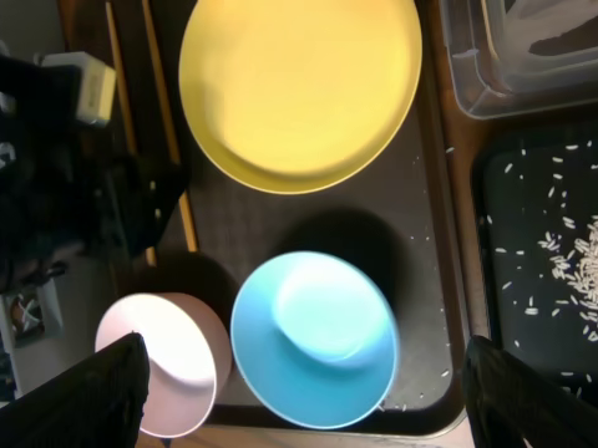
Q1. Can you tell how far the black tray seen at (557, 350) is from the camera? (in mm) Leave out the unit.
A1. 265

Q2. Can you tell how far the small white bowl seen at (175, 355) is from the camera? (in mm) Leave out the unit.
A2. 367

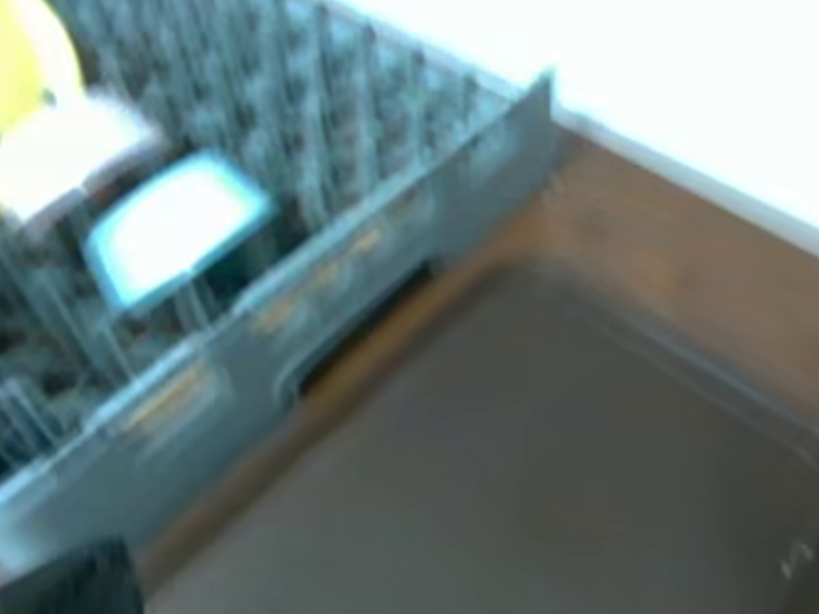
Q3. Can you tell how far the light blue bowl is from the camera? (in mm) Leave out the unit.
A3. 456

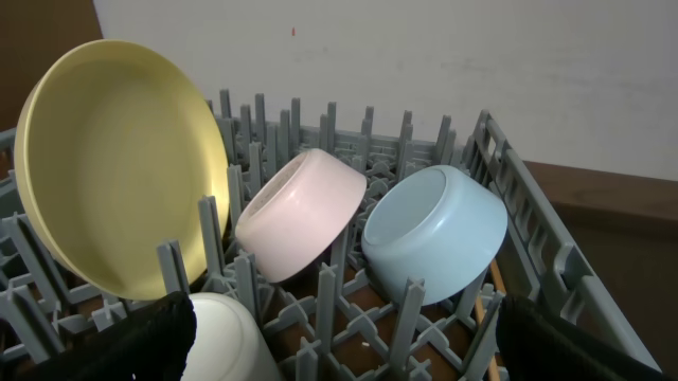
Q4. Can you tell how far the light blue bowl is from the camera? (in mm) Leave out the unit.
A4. 227

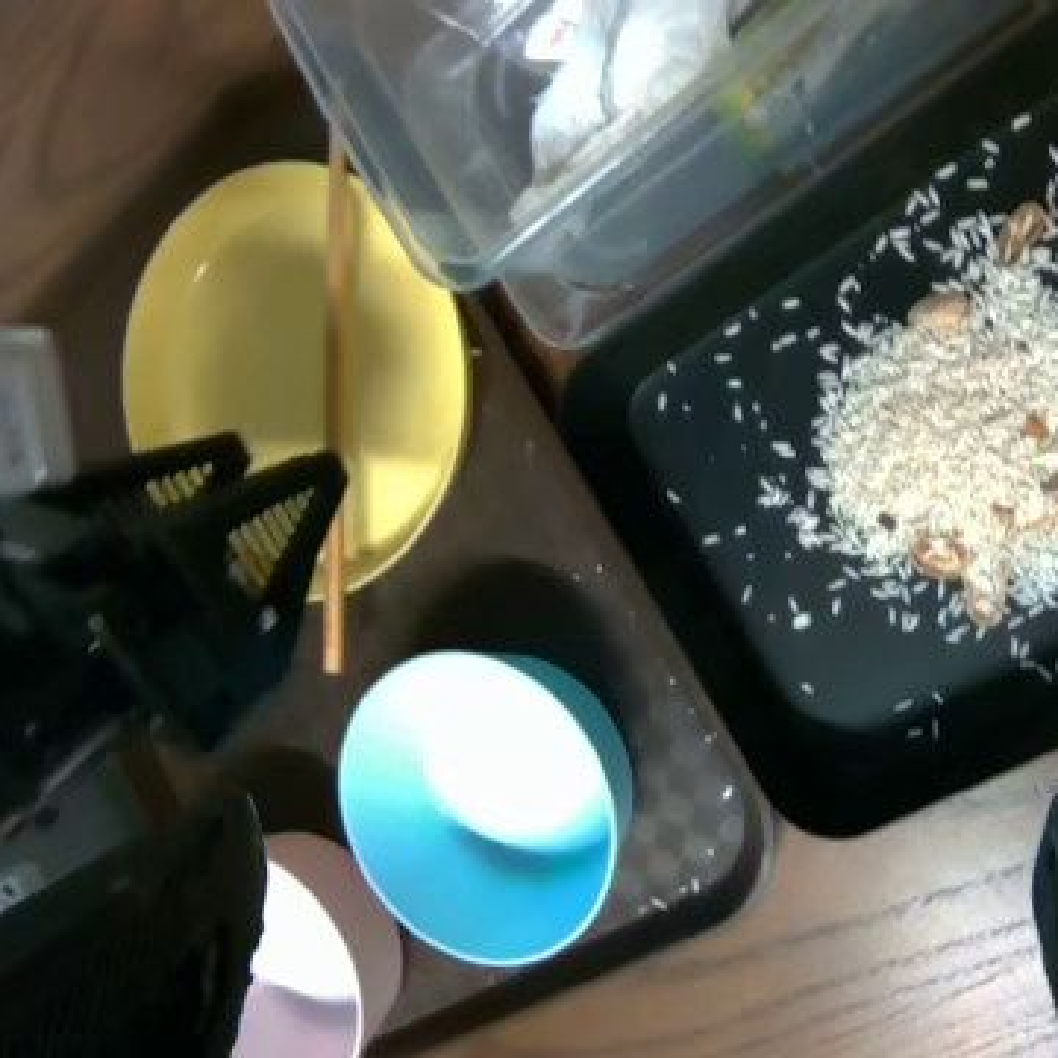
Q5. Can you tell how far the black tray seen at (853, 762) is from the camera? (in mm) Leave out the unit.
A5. 347

